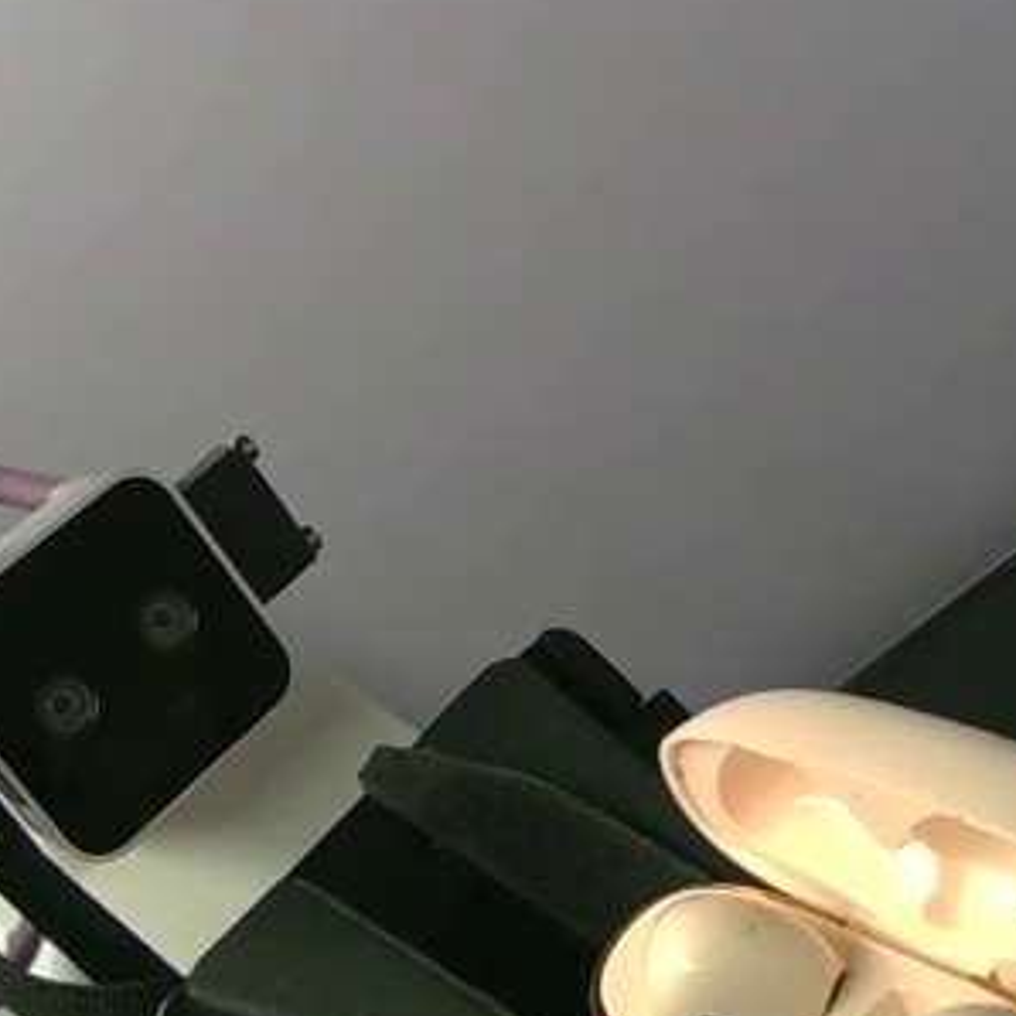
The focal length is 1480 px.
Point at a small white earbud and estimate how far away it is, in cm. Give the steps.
Pixel: (744, 969)
Edges: (649, 976), (840, 976)
Apparent size = 840 - 649 = 191 px
True size ≈ 1.8 cm
Distance from the camera = focal length · true size / apparent size = 1480 · 1.8 / 191 = 13.9 cm
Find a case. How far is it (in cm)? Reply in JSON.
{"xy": [976, 871], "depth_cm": 13.0}
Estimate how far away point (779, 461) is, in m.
0.834
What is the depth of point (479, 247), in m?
0.755
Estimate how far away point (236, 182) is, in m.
0.710
